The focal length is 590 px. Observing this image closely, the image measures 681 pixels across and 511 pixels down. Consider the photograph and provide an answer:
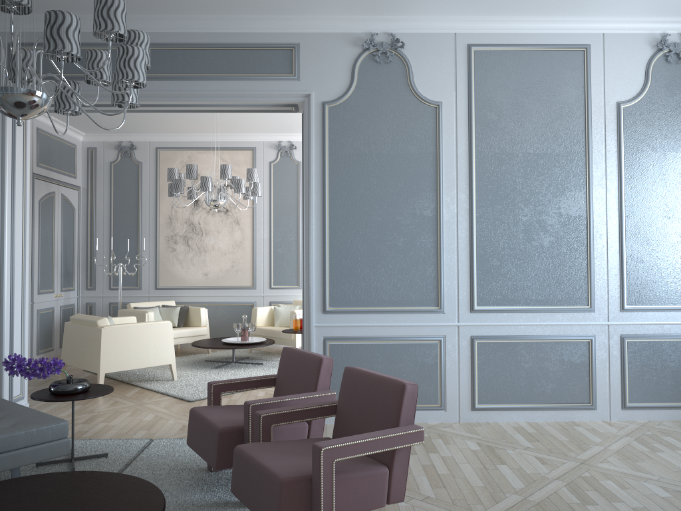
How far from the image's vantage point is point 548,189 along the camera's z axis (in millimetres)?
4043

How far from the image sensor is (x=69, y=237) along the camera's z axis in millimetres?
7276

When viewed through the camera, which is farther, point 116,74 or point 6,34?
point 6,34

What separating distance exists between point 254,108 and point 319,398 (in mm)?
2282

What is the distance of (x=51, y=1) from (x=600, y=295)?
4.08 m

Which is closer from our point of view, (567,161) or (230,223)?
(567,161)

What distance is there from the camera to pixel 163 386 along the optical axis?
513cm

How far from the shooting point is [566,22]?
13.3 feet

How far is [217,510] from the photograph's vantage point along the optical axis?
2.57 metres

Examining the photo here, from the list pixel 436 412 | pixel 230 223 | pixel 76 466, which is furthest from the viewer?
pixel 230 223

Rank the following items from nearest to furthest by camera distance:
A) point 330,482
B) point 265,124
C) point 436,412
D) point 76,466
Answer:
1. point 330,482
2. point 76,466
3. point 436,412
4. point 265,124

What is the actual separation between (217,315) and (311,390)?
195 inches

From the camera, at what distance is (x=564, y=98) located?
4060mm

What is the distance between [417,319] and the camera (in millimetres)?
4000

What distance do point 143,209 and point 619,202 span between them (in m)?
5.71

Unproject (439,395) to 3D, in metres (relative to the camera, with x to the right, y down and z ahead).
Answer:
(0.67, 1.02, 3.99)

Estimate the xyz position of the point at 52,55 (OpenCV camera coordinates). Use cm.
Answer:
(-100, -65, 204)

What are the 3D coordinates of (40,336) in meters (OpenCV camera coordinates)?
(-3.33, 1.01, 6.54)

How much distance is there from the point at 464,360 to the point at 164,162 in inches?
202

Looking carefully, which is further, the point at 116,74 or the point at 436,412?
the point at 436,412

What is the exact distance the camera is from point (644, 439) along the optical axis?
359cm

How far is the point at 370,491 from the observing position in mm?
2154

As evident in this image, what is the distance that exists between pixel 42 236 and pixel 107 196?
1.20 m
